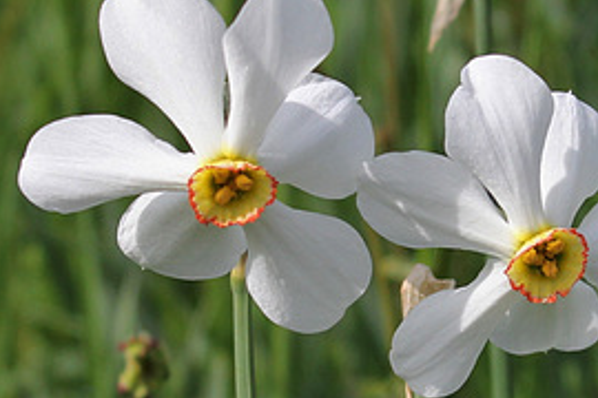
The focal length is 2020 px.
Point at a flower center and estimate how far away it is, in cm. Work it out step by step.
Position in the image: (231, 191)
Edges: (191, 195), (277, 186)
Apparent span = √((277 − 191)² + (195 − 186)²) = 86 px
Real span ≈ 1.2 cm
Distance = focal length × real span ÷ apparent span = 2020 × 1.2 ÷ 86 = 28.2 cm
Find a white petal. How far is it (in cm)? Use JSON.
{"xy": [271, 51], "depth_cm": 28.1}
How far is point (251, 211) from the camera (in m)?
0.284
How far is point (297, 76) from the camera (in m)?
0.284
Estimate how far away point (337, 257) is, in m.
0.287
